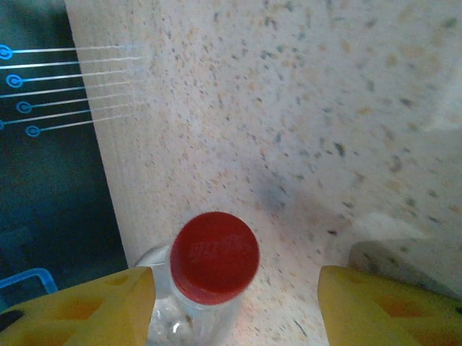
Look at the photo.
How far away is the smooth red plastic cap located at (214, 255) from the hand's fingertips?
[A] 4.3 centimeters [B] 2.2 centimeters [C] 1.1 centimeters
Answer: C
